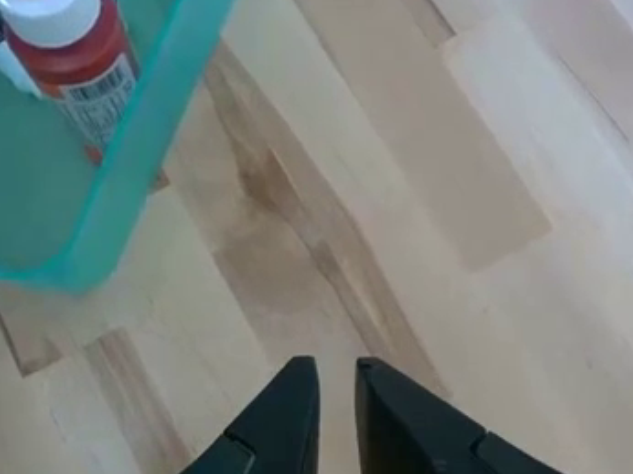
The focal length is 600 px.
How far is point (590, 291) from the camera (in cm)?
24.7
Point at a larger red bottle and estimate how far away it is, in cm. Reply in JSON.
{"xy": [59, 8], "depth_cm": 15.9}
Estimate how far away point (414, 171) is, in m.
0.256
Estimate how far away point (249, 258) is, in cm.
24.6
